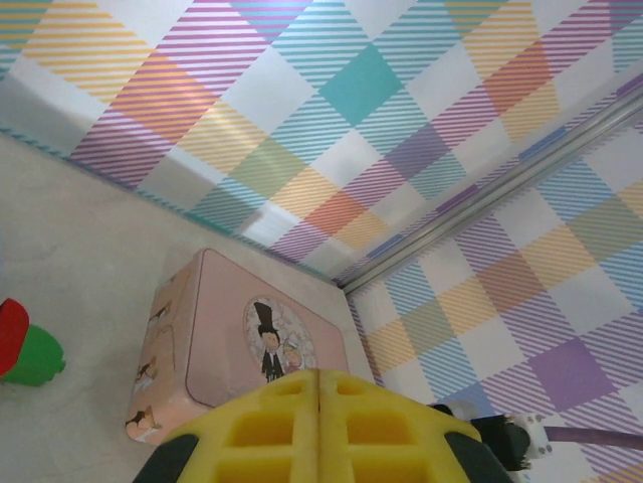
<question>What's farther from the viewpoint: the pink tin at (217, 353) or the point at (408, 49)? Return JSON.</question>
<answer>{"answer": "point at (408, 49)"}</answer>
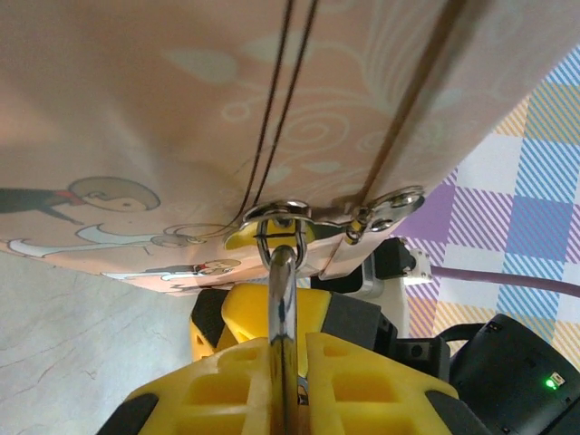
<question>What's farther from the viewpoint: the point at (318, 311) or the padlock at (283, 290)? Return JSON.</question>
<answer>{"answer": "point at (318, 311)"}</answer>
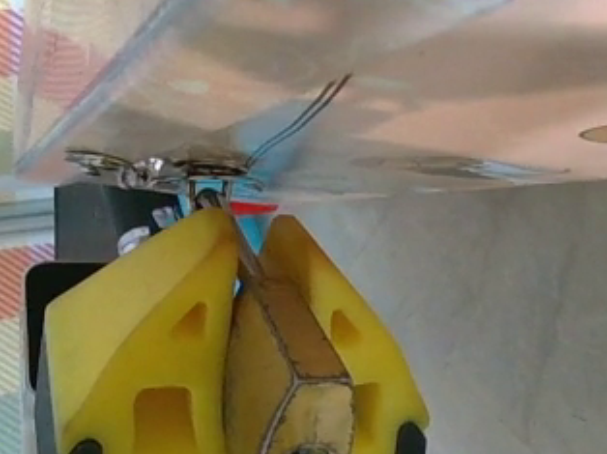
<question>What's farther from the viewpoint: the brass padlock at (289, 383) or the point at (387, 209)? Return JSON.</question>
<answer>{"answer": "point at (387, 209)"}</answer>
